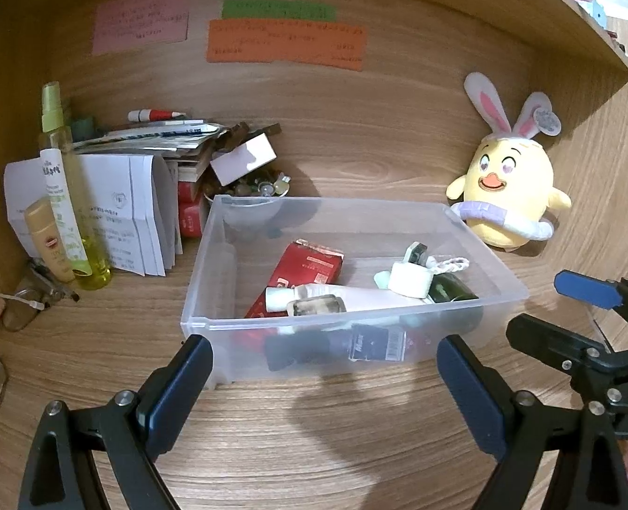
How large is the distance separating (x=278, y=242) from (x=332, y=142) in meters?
0.181

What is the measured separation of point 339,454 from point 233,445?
7.0 cm

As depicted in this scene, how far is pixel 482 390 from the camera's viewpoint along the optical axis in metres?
0.067

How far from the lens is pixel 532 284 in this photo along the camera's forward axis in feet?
1.051

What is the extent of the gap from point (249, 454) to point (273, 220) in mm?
217

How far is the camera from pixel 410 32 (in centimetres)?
29.9

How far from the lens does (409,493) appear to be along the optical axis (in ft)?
0.428

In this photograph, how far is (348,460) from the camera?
0.153 m

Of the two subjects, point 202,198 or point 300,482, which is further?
point 202,198

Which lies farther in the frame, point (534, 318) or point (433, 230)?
point (433, 230)

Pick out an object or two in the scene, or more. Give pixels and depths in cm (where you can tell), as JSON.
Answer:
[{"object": "red packet", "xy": [311, 266], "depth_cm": 27.2}, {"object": "spray bottle", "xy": [67, 180]}, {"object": "clear plastic bin", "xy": [489, 255]}, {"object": "tan tube", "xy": [46, 240]}, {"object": "white tube", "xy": [348, 294], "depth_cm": 24.5}]

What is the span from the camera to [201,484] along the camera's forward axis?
0.127m

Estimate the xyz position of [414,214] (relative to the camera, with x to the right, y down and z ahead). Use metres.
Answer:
(0.115, -0.047, 0.314)

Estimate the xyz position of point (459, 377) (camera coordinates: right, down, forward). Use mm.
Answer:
(50, 42, 83)

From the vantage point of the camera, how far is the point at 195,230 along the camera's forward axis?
317mm

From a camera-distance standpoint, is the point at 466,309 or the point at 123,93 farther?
the point at 123,93

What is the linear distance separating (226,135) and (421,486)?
375 millimetres

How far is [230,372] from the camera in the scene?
18.3 cm
